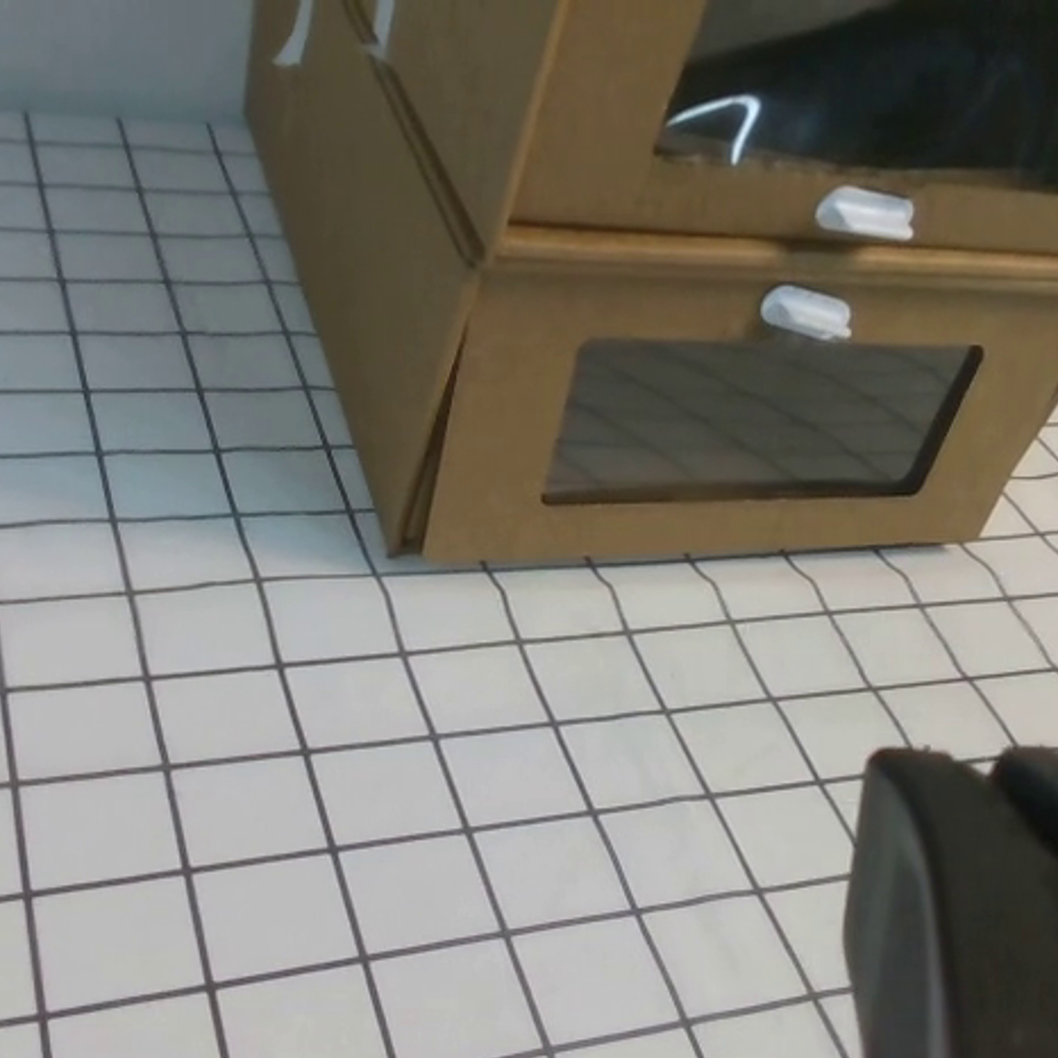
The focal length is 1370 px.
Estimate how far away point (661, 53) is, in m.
0.42
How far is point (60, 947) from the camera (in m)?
0.41
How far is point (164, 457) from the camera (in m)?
0.56
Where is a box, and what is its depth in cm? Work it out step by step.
Position in the image: (879, 437)
Endpoints: (295, 254), (999, 489)
Span in the image = √((999 - 295)² + (489 - 254)²) = 742 px
True span ≈ 34.0 cm
Distance from the camera = focal length · true span / span in the image = 1370 · 34.0 / 742 = 62.8 cm
